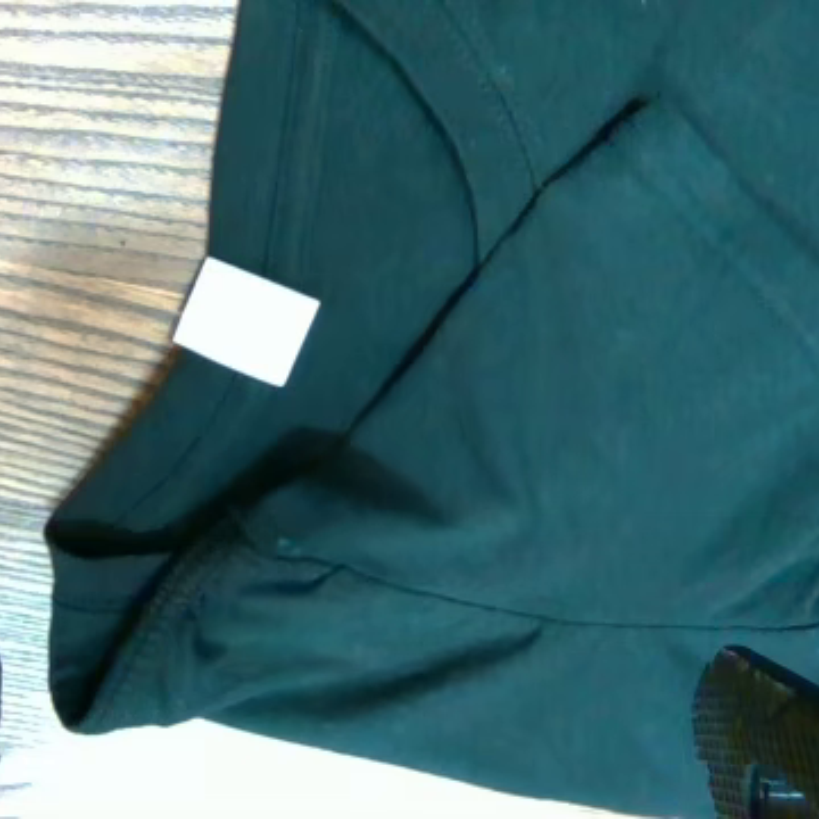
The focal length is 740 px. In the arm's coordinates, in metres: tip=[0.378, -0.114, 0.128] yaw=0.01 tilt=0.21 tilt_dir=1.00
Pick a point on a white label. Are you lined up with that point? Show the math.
White label: pixel (246, 317)
Where the gripper would land: (300, 398)
Offset right in the picture ≈ -0.015 m
Offset up in the picture ≈ 0.025 m
Picture right, in the arm's axes = (cos(yaw), sin(yaw)) = (cos(0.01), sin(0.01)) = (1.000, 0.010)
Picture up, in the arm's axes = (-sin(yaw), cos(yaw)) = (-0.010, 1.000)
Move = offset right × picture right + offset up × picture up = -0.015 × (1.000, 0.010) + 0.025 × (-0.010, 1.000) = (-0.015, 0.025) m
Goal = tip + move = (0.378, -0.114) + (-0.015, 0.025) = (0.363, -0.089) m
Length of the move = √((-0.015)² + 0.025²) = 0.029 m
Lined up (within 0.02 m)? 0.029 ≥ 0.02, so no
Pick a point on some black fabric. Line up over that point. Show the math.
Black fabric: pixel (665, 424)
Where the gripper would land: (300, 398)
Offset right in the picture ≈ 0.118 m
Offset up in the picture ≈ -0.010 m
Picture right, in the arm's axes = (cos(yaw), sin(yaw)) = (cos(0.01), sin(0.01)) = (1.000, 0.010)
Picture up, in the arm's axes = (-sin(yaw), cos(yaw)) = (-0.010, 1.000)
Move = offset right × picture right + offset up × picture up = 0.118 × (1.000, 0.010) + (-0.010) × (-0.010, 1.000) = (0.118, -0.009) m
Goal = tip + move = (0.378, -0.114) + (0.118, -0.009) = (0.496, -0.123) m
Length of the move = √(0.118² + (-0.009)²) = 0.118 m
Lined up to begin with (within 0.02 m)? 0.118 ≥ 0.02, so no
